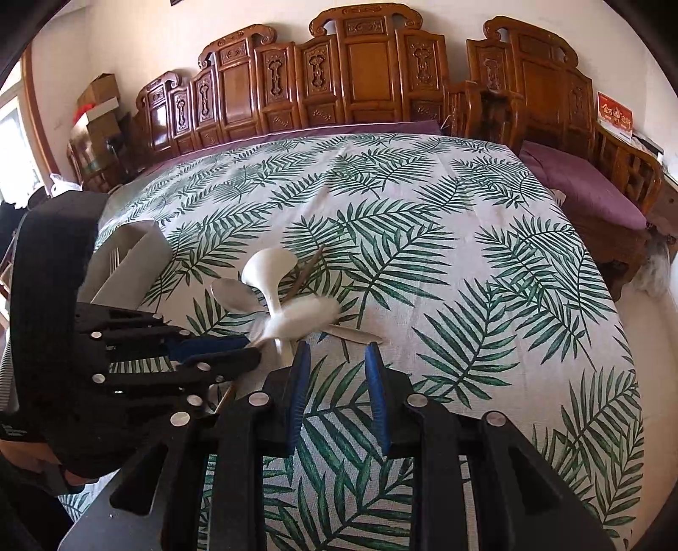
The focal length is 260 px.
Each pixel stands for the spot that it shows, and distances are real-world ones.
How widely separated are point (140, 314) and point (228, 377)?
82mm

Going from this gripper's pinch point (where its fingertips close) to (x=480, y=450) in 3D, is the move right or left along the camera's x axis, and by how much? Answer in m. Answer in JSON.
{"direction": "right", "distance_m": 0.043}

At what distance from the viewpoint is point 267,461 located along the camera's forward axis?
0.424 ft

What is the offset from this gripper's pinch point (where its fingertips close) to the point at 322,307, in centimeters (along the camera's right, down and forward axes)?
(-1.2, -2.1, 6.3)

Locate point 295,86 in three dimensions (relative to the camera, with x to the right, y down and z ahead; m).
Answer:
(-0.200, -0.964, 0.977)

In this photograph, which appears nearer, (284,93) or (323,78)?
(323,78)

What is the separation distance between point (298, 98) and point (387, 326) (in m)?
1.268

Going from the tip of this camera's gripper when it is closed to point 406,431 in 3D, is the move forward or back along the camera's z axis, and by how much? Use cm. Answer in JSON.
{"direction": "back", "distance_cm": 6.1}

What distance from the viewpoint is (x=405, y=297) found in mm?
202

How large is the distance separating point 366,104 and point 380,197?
0.965m

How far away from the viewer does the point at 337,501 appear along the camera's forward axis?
11.0cm

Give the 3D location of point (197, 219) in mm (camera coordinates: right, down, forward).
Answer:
(-214, -102, 349)

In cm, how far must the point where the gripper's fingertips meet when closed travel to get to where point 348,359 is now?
4.6

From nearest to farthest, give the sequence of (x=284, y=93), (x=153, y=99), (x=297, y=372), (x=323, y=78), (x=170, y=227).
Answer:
1. (x=297, y=372)
2. (x=170, y=227)
3. (x=323, y=78)
4. (x=284, y=93)
5. (x=153, y=99)

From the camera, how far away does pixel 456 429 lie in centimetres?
6.3

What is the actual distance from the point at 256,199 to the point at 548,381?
1.311 ft

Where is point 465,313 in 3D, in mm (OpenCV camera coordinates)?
(98, 21, 182)

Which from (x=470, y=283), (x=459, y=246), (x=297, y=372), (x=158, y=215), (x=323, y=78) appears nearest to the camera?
(x=297, y=372)

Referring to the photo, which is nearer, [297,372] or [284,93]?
[297,372]

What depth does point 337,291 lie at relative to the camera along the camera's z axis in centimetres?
21.6

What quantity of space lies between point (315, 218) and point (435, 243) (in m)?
0.137

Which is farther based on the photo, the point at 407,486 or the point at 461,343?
the point at 461,343

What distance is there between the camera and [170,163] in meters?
1.223

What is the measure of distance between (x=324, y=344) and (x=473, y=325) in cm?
11.2

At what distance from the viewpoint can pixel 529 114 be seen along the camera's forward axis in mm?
415

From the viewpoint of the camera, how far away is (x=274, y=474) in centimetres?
12.3

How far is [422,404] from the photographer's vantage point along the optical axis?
0.246 feet
